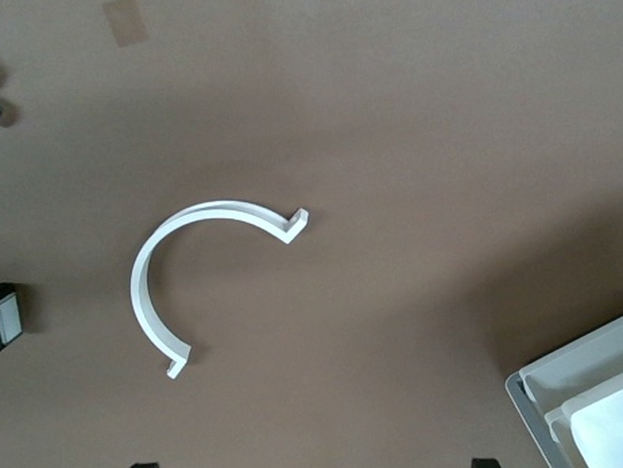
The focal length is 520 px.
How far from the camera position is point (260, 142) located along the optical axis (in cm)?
42.6

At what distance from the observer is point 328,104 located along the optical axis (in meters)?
0.42

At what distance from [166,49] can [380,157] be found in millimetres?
180

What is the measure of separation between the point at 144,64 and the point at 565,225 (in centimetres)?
37.4

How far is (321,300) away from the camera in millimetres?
477

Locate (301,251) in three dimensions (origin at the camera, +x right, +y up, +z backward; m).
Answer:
(-0.008, -0.016, -0.460)

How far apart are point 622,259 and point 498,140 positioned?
0.579ft

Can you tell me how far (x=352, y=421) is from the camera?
52.8cm

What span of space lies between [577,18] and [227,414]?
46.9 cm

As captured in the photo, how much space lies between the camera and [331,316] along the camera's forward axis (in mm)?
483

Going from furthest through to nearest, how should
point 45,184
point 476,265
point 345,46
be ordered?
1. point 476,265
2. point 45,184
3. point 345,46

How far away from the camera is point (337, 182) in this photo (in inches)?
17.27

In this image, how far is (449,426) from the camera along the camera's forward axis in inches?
21.07

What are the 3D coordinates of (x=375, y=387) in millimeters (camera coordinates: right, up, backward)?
(65, -155, -514)

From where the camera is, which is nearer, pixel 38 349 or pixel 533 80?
pixel 533 80

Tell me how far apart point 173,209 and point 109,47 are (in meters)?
0.13

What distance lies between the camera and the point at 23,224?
445mm

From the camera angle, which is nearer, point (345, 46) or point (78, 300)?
point (345, 46)

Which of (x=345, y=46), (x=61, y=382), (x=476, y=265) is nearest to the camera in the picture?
(x=345, y=46)

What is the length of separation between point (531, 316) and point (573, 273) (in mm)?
57

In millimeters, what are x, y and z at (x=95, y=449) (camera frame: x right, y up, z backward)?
(-219, -219, -529)

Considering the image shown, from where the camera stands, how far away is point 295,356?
49.8 cm

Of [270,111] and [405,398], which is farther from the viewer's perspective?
[405,398]
